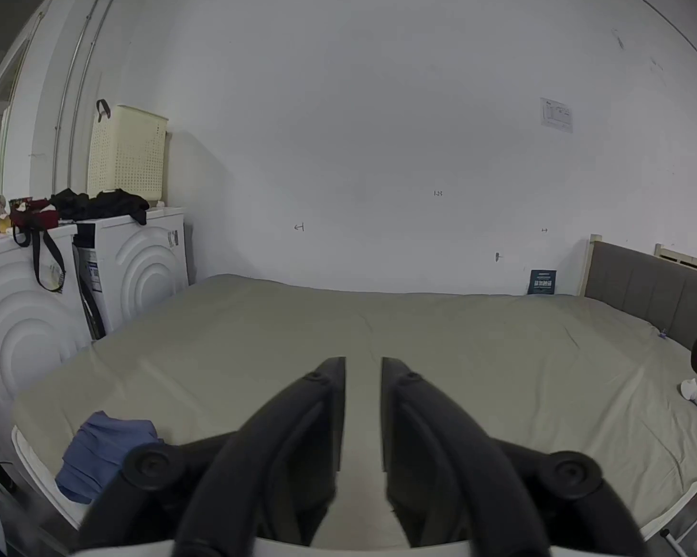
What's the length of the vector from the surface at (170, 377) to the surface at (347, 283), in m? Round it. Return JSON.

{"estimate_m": 0.90}

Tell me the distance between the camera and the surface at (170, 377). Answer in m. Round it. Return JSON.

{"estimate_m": 0.54}

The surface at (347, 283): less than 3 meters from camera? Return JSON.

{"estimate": true}

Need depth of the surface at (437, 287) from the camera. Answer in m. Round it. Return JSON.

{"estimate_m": 1.27}

